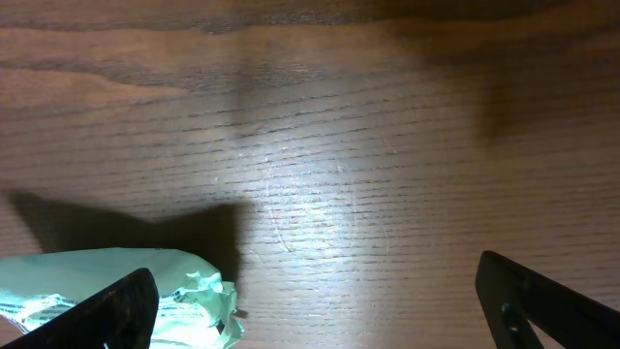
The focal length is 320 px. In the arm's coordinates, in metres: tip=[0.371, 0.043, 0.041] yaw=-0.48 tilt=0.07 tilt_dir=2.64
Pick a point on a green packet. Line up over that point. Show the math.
Green packet: pixel (48, 281)
Spot straight below the gripper: (316, 202)
Gap right in the image ≈ -0.114 m
Gap up in the image ≈ -0.029 m
Image right, in the arm's axes = (cos(yaw), sin(yaw)) = (cos(-0.48), sin(-0.48)) = (0.887, -0.462)
Image up, in the arm's axes = (-sin(yaw), cos(yaw)) = (0.462, 0.887)
Move = gap right × image right + gap up × image up = -0.114 × (0.887, -0.462) + (-0.029) × (0.462, 0.887) = (-0.115, 0.027) m
Goal = tip + move = (0.371, 0.043) + (-0.115, 0.027) = (0.256, 0.070) m
Length of the move = √((-0.115)² + 0.027²) = 0.118 m
Already lined up (within 0.02 m)? 0.118 ≥ 0.02, so no
